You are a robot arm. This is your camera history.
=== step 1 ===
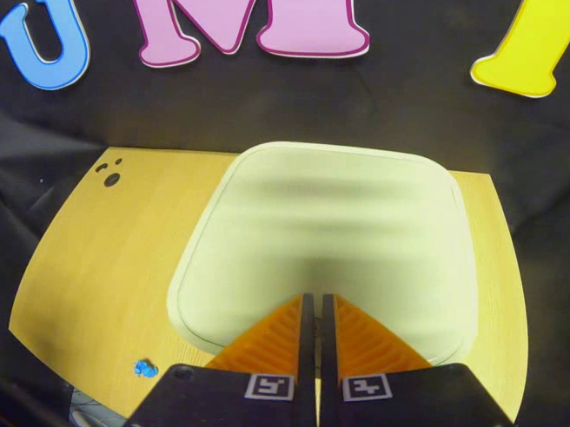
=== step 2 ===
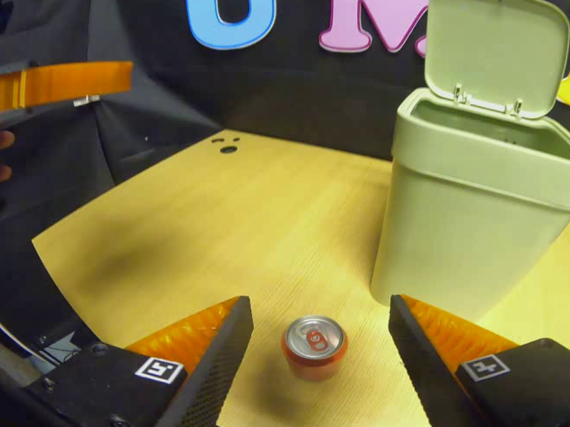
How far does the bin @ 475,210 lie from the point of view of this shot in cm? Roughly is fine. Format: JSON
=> {"result_cm": 20}
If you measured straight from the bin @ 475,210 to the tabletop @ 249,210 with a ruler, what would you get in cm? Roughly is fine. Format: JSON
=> {"result_cm": 43}
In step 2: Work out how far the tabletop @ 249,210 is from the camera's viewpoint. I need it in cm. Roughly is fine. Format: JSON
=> {"result_cm": 56}
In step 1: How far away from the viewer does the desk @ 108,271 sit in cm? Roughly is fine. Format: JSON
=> {"result_cm": 51}
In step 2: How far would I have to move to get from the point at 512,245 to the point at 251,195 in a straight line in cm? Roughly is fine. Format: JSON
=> {"result_cm": 50}
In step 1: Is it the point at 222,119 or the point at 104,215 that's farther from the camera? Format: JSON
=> {"result": "point at 104,215"}
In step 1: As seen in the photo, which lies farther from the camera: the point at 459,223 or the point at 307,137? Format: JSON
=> {"result": "point at 307,137"}
